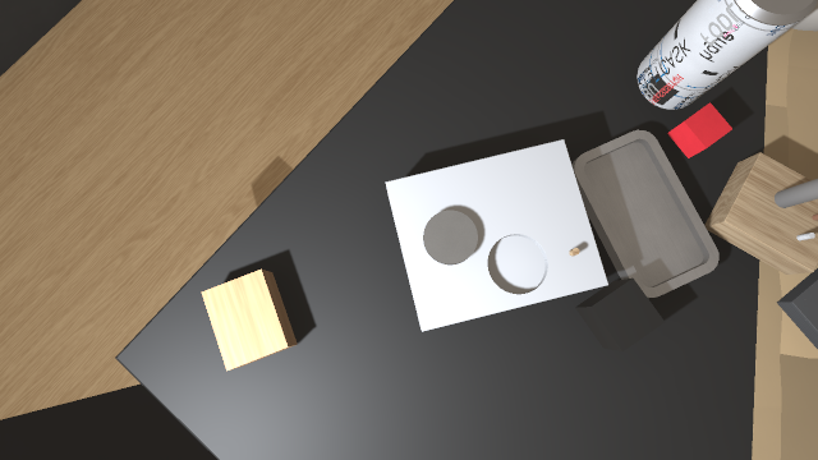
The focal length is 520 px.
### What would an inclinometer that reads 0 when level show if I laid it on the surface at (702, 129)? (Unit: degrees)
1°

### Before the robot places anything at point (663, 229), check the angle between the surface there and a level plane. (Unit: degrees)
0°

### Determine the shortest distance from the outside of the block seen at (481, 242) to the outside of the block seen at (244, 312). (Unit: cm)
9.5 cm

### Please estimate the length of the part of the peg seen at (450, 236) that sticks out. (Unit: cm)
0.7 cm

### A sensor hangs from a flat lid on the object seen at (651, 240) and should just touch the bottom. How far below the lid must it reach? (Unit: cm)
0.8 cm

